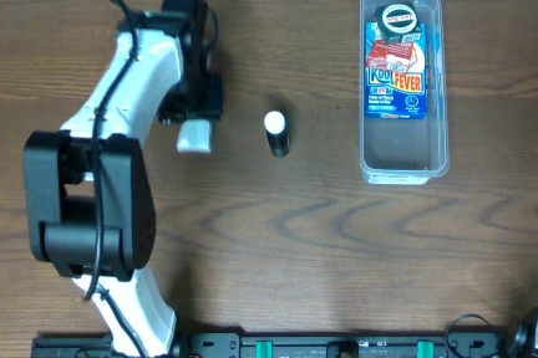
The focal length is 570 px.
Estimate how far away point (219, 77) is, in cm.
82.3
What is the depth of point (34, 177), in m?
0.477
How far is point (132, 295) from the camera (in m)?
0.569
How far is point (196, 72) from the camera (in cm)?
73.2
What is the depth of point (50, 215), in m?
0.486
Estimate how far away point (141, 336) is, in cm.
63.0
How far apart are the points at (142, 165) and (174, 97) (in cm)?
27.4
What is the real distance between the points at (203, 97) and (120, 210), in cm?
33.9
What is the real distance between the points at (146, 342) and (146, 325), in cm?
3.1
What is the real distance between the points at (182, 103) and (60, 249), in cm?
31.6
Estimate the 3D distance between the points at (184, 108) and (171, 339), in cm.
30.2
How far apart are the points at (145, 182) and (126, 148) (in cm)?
4.8
